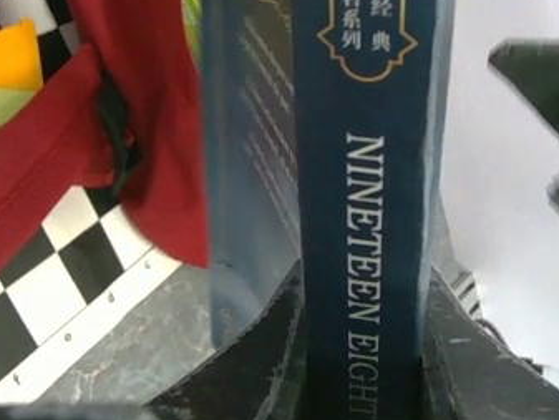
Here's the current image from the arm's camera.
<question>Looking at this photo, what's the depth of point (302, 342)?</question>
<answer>~9.9 cm</answer>
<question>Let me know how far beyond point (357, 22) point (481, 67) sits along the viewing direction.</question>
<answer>~80.9 cm</answer>
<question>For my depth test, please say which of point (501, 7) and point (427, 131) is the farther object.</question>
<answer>Point (501, 7)</answer>
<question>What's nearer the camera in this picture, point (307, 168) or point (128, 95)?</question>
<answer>Point (307, 168)</answer>
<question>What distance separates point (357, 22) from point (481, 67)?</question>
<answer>~86.2 cm</answer>
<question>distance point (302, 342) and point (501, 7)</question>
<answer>~84.3 cm</answer>
